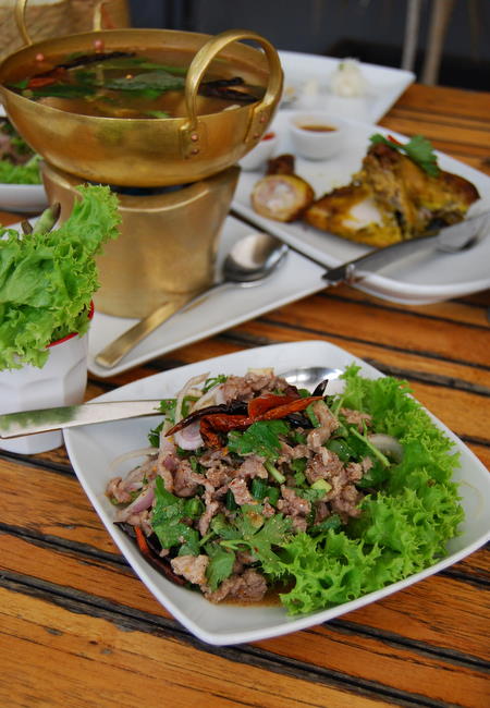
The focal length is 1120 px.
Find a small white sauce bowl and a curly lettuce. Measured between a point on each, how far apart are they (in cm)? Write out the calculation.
Small white sauce bowl: pixel (317, 134), depth ~ 101.8 cm
Curly lettuce: pixel (384, 515), depth ~ 63.2 cm
Gap in the image plane ~ 29.2 cm
Depth gap = 101.8 - 63.2 = 38.6 cm
Distance = sqrt(gap in the image plane**2 + depth gap**2) = sqrt(29.2**2 + 38.6**2) = 48.4 cm
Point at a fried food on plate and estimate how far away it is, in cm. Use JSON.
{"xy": [393, 196], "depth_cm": 89.6}
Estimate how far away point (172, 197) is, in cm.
78.0
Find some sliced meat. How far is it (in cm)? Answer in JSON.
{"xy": [241, 587], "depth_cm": 62.3}
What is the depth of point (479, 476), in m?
0.67
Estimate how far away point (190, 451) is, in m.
0.66
